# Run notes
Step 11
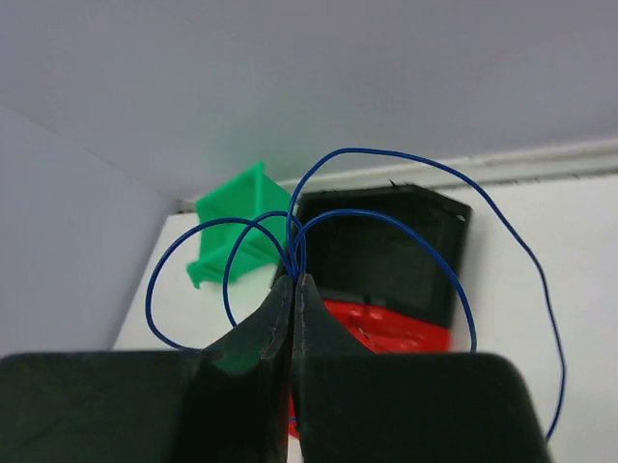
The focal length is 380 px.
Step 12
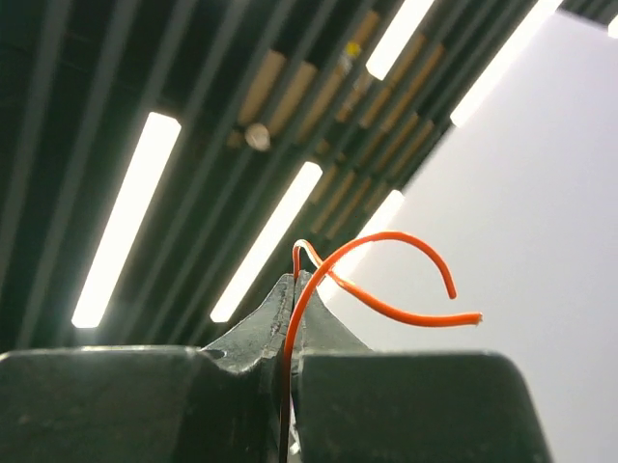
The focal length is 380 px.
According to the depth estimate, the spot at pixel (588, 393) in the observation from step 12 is 0.467m from the camera.
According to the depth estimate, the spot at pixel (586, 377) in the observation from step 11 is 0.278m from the camera.
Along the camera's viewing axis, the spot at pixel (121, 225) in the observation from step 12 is 1.992m out.
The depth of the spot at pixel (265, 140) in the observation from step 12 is 2.193m.
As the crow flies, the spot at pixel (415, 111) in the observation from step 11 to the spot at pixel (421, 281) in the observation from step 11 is 0.172m.
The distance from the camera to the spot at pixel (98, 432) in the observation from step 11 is 0.030m.
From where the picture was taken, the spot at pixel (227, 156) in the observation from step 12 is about 2.217m away.
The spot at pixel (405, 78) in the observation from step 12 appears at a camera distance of 2.521m.
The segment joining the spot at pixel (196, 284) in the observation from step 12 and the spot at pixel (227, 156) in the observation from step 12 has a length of 0.955m.
